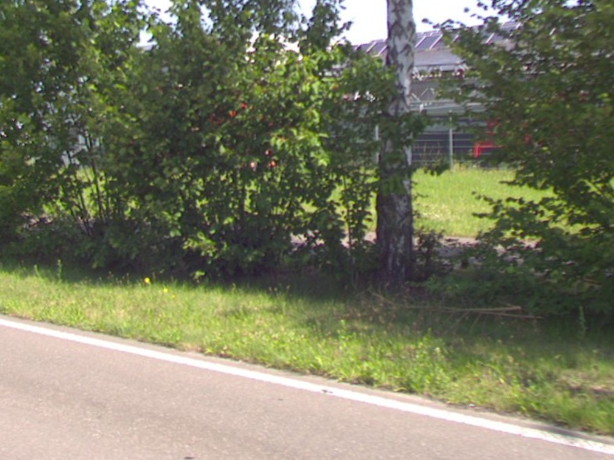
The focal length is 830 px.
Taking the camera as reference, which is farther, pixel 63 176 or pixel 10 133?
pixel 10 133

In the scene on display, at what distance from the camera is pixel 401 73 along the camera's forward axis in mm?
8387

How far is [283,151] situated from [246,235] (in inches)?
58.6

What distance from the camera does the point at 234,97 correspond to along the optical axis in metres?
8.67

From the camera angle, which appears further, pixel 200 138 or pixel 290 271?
pixel 290 271

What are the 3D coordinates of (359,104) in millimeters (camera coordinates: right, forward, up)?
(543, 8830, 1305)

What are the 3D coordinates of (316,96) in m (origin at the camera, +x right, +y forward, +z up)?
(0.10, 8.98, 1.42)

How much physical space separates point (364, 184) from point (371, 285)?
1.14 meters

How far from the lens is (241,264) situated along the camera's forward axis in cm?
944

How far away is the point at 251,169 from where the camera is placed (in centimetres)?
913

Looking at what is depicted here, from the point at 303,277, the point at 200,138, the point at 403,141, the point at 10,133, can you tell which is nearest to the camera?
the point at 403,141

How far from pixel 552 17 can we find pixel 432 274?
10.7 ft

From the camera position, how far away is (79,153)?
10070mm

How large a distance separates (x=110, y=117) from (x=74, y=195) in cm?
169

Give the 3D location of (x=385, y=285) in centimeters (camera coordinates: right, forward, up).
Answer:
(84, 921, -58)

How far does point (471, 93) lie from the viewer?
703 cm

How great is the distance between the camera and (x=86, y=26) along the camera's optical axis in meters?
9.49

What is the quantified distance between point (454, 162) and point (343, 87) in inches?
53.7

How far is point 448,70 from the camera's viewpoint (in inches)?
295

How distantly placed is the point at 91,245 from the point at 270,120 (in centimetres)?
433

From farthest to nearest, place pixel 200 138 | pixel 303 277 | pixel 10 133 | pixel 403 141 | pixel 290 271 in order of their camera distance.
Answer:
pixel 10 133 → pixel 290 271 → pixel 303 277 → pixel 200 138 → pixel 403 141

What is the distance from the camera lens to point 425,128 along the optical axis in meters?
8.11

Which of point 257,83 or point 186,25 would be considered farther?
point 186,25
